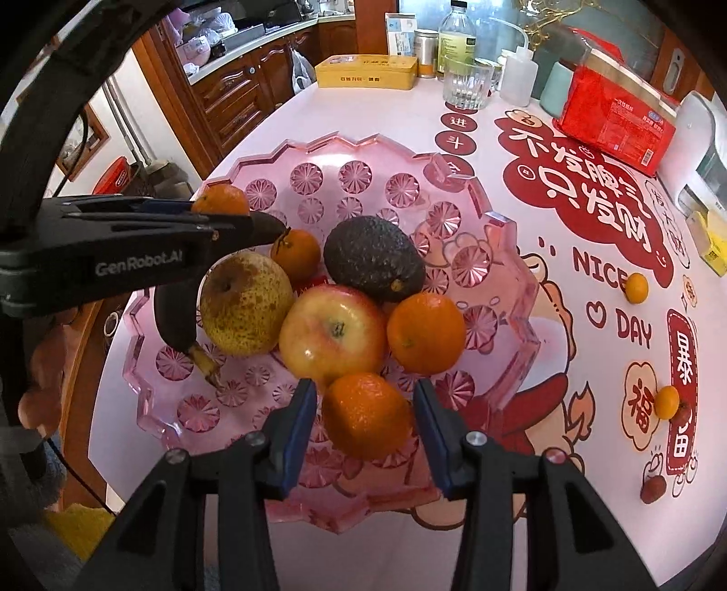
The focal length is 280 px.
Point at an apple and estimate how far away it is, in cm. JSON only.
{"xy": [334, 329], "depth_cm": 15.0}
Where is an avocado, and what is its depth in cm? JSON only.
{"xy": [369, 255], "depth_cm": 16.1}
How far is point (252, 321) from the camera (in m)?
0.156
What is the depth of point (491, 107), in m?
0.348
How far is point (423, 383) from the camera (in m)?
0.110
